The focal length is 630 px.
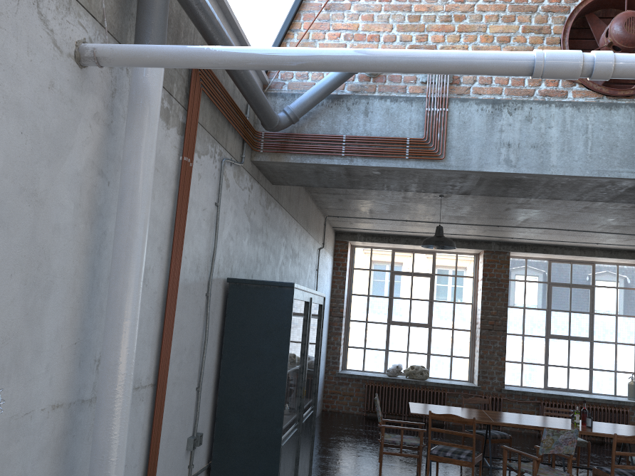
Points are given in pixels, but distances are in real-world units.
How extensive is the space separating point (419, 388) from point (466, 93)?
8955 millimetres

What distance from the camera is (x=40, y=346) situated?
256 cm

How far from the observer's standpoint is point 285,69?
102 inches

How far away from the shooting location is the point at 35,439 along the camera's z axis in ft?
8.44

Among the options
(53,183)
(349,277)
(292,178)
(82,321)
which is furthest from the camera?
(349,277)

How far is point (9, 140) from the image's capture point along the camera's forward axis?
226 cm

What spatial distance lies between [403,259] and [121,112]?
12.0 m

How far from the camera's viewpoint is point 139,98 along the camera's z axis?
2871 mm

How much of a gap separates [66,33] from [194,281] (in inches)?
87.5

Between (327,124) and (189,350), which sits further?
(327,124)

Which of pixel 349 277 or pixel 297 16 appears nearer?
pixel 297 16

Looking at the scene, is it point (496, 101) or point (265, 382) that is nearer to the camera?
point (265, 382)

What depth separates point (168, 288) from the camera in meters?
3.87

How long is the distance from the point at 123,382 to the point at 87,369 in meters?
0.34

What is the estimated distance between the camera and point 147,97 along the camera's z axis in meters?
2.88

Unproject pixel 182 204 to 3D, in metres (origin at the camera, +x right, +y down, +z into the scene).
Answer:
(-0.86, -0.21, 4.00)

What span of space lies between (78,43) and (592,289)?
13.5m

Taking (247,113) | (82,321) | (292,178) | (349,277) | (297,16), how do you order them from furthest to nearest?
(349,277) → (292,178) → (297,16) → (247,113) → (82,321)

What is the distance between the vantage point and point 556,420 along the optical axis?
8.67 m

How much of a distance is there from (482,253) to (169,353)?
10.9m

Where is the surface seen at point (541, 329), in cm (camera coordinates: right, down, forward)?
(494, 201, 1411)

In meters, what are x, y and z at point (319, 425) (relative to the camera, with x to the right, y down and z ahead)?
(0.04, 3.50, 11.85)

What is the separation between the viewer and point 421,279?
47.8 feet
